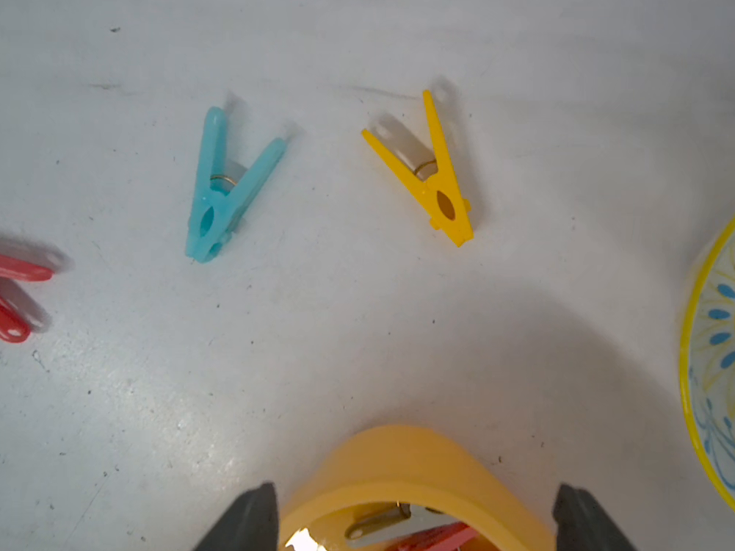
Query: If paper is unrolled rightward across the image from beyond both, which of the grey clip at x=406, y=519 or the teal clothespin at x=225, y=197 vanishes under it first?
(1) the grey clip
(2) the teal clothespin
Result: 2
Query: Seen by the camera, which item is not farther right, the teal clothespin at x=225, y=197 or the grey clip at x=406, y=519?
(1) the teal clothespin
(2) the grey clip
Result: 1
